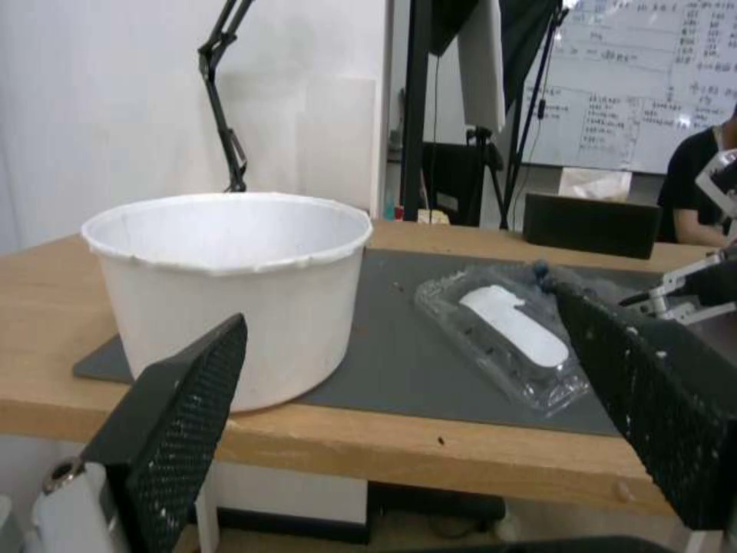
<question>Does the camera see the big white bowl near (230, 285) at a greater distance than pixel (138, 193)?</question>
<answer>No</answer>
